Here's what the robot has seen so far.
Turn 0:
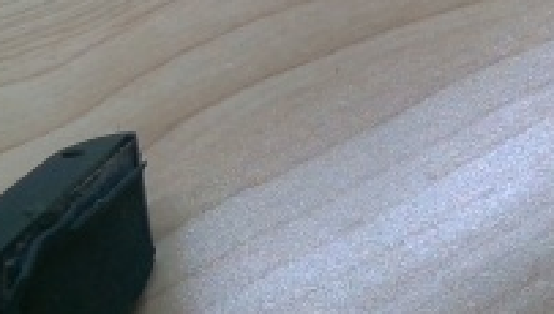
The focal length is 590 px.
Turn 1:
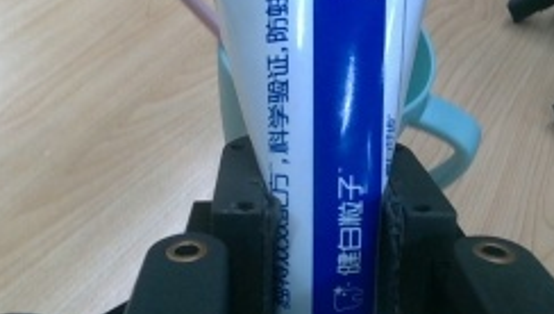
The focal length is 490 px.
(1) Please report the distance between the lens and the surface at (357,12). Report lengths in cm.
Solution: 8.2 centimetres.
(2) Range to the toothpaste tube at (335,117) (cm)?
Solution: 8.5 centimetres.
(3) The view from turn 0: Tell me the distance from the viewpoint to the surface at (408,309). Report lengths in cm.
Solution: 9.7 centimetres.
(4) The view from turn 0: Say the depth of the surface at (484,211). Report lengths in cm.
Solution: 10.3 centimetres.
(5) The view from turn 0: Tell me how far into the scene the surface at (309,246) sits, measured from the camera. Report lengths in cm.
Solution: 10.4 centimetres.
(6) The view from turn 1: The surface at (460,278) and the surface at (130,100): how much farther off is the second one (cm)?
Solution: 22.5 centimetres.
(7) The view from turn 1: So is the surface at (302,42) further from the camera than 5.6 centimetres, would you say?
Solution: Yes.
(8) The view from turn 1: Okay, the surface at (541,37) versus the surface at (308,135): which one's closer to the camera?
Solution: The surface at (308,135).
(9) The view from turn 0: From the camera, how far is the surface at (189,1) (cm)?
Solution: 12.9 centimetres.
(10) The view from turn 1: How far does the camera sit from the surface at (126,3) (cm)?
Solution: 34.1 centimetres.
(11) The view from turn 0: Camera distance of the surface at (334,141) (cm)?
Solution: 11.2 centimetres.
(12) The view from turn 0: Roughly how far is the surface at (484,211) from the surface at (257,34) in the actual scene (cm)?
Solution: 5.8 centimetres.
